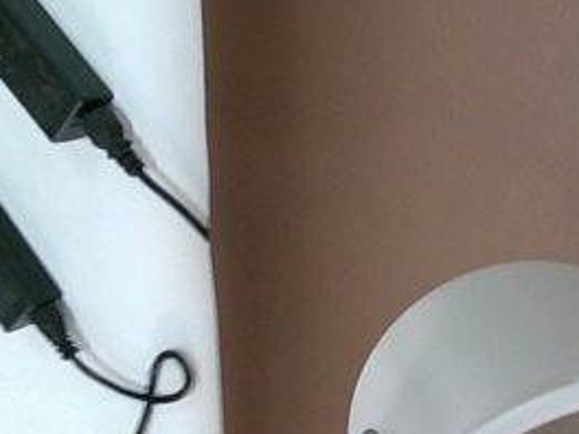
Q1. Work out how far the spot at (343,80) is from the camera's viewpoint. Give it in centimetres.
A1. 49.9 cm

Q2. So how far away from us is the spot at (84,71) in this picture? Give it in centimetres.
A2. 59.7 cm

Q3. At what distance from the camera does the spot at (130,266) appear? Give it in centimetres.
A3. 62.6 cm

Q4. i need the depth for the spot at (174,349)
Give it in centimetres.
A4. 62.2 cm

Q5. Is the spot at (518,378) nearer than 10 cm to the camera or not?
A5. No

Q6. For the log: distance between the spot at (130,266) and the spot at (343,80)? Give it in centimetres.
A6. 22.3 cm

